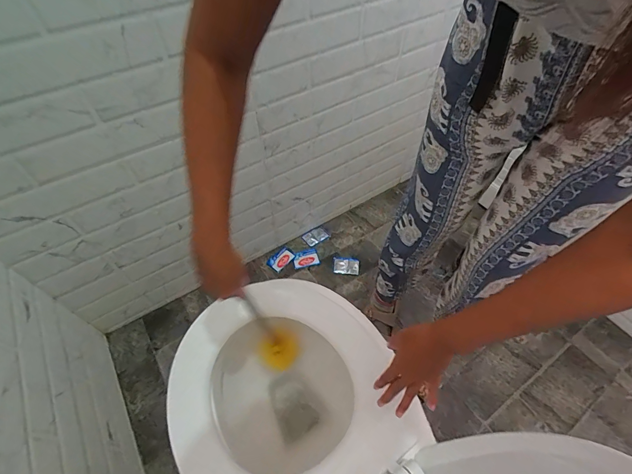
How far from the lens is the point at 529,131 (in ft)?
1.481

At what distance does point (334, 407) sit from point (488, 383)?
0.455m

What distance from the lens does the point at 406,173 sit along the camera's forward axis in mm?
1366

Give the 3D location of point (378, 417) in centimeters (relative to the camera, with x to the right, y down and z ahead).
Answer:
(9.7, 27.9, 50.7)

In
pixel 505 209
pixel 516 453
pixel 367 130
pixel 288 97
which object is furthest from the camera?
pixel 367 130

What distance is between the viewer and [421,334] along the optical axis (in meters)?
0.438

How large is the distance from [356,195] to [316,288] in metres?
0.656

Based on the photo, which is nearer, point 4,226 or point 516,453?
point 516,453

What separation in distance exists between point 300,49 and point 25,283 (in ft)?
2.511

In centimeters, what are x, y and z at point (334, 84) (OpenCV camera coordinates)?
(4.8, -38.8, 83.6)

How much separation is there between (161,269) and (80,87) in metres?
0.512

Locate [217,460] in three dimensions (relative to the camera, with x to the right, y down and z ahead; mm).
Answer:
(-146, 332, 487)

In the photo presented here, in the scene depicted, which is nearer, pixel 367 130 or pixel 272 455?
pixel 272 455

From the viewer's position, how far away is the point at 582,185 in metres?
0.417

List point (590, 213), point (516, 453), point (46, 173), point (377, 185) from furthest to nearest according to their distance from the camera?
point (377, 185), point (46, 173), point (590, 213), point (516, 453)

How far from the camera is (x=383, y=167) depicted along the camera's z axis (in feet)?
4.002

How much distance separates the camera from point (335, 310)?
635 millimetres

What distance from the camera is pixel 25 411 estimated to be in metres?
0.514

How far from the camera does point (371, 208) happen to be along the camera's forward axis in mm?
1299

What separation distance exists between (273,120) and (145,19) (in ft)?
1.078

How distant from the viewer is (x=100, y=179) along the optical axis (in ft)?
2.152

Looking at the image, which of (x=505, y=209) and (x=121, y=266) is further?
(x=121, y=266)

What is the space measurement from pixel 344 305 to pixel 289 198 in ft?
1.616
